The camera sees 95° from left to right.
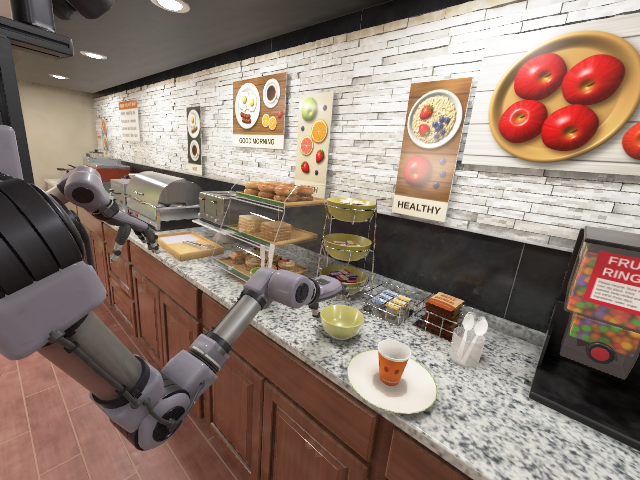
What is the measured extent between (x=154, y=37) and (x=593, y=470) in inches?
102.62

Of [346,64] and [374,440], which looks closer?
[374,440]

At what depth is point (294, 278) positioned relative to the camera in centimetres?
61.4

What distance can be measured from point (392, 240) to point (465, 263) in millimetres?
316

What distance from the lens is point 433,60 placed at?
1.092 m

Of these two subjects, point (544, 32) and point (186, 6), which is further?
point (186, 6)

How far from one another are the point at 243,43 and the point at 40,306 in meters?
1.964

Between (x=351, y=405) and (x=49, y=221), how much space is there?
0.770 m

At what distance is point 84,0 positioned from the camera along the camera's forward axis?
429mm

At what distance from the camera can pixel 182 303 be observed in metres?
1.453

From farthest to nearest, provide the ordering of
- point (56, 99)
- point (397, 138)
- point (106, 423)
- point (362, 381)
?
point (56, 99)
point (106, 423)
point (397, 138)
point (362, 381)

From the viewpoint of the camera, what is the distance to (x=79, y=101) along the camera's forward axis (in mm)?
4018

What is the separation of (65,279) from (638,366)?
1240 mm

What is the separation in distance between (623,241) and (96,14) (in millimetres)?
1085

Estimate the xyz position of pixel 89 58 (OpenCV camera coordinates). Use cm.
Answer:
(-187.3, -147.5, 238.1)

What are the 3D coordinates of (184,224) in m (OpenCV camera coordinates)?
(-1.002, -0.115, 2.166)

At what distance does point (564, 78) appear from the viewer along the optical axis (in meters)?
0.851

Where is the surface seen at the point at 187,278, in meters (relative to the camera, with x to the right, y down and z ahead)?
(-0.599, 0.174, 1.325)

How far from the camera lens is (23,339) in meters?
0.267

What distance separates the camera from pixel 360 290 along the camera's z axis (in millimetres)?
1223

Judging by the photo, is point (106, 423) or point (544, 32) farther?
point (106, 423)

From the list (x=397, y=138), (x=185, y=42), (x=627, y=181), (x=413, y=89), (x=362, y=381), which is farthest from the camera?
(x=185, y=42)

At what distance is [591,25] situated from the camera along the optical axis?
80.0 cm
